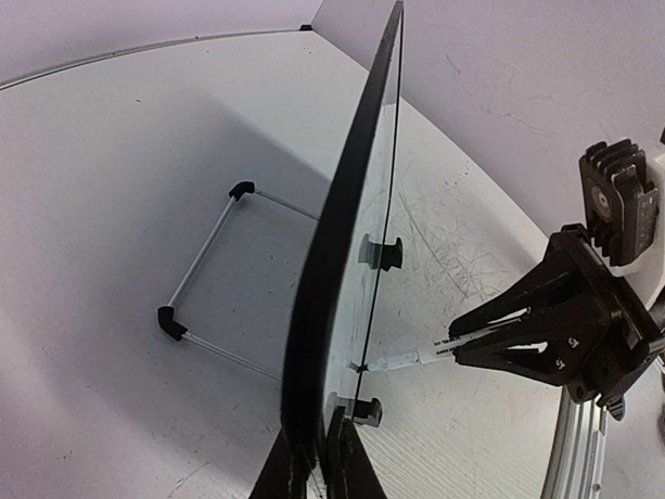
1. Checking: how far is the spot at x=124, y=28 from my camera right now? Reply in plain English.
The camera is separated from the spot at x=124, y=28 by 377 mm.
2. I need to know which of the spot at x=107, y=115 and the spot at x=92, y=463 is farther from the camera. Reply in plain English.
Depth comparison of the spot at x=107, y=115 and the spot at x=92, y=463: the farther is the spot at x=107, y=115.
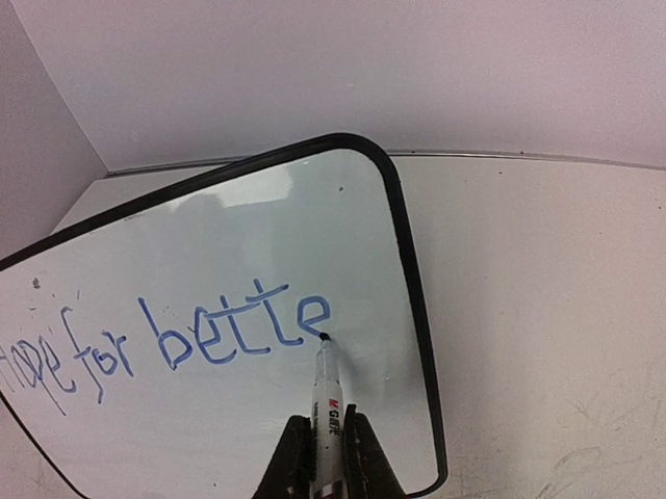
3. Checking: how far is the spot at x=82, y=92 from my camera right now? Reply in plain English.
The camera is separated from the spot at x=82, y=92 by 576 mm.
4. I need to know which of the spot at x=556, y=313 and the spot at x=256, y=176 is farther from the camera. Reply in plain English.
Depth comparison of the spot at x=556, y=313 and the spot at x=256, y=176: the farther is the spot at x=556, y=313.
